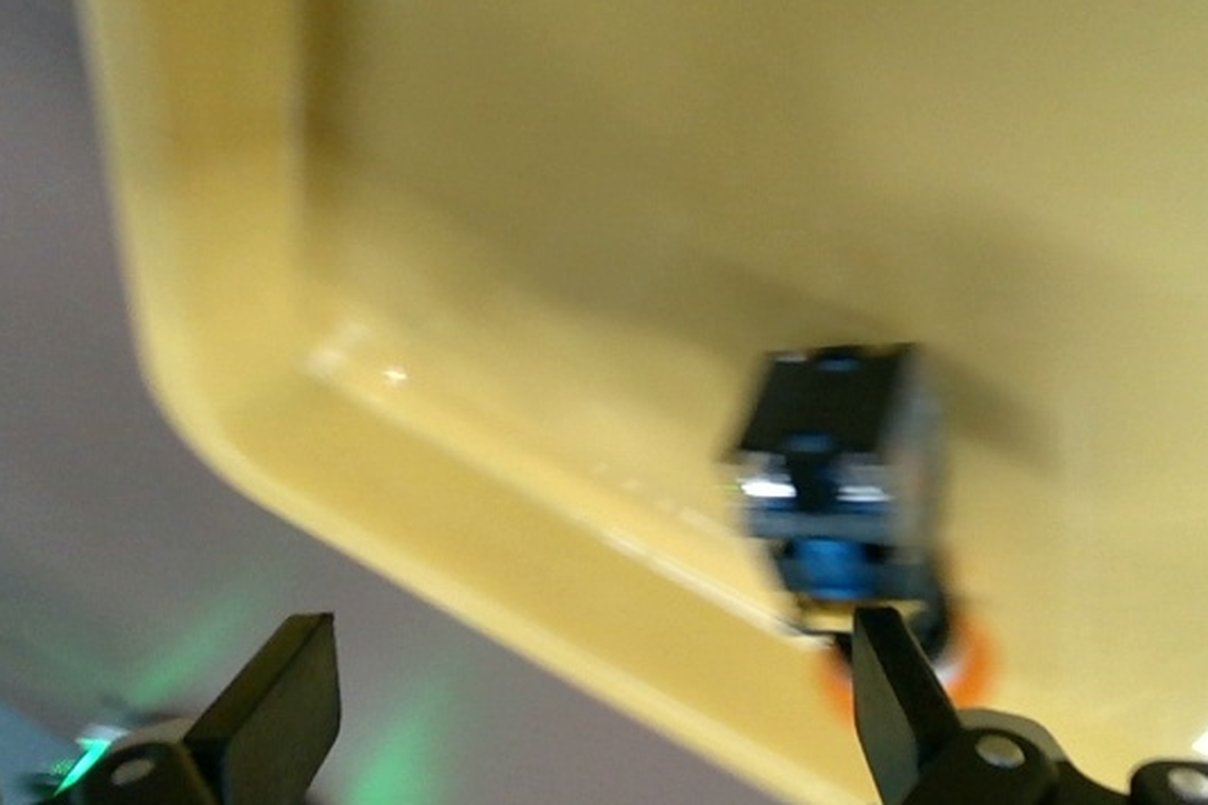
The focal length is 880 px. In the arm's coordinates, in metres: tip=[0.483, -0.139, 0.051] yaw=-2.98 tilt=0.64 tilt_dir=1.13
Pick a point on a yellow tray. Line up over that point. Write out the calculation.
Yellow tray: pixel (540, 91)
Where the gripper would land: (692, 437)
Error right in the image ≈ -0.033 m
Error up in the image ≈ 0.079 m
Image right, in the arm's axes = (cos(yaw), sin(yaw)) = (cos(-2.98), sin(-2.98)) = (-0.987, -0.161)
Image up, in the arm's axes = (-sin(yaw), cos(yaw)) = (0.161, -0.987)
Move = error right × image right + error up × image up = -0.033 × (-0.987, -0.161) + 0.079 × (0.161, -0.987) = (0.045, -0.073) m
New position = tip + move = (0.483, -0.139) + (0.045, -0.073) = (0.528, -0.212) m
Length of the move = √(0.045² + (-0.073)²) = 0.086 m
Lined up already (within 0.02 m)? 0.086 ≥ 0.02, so no
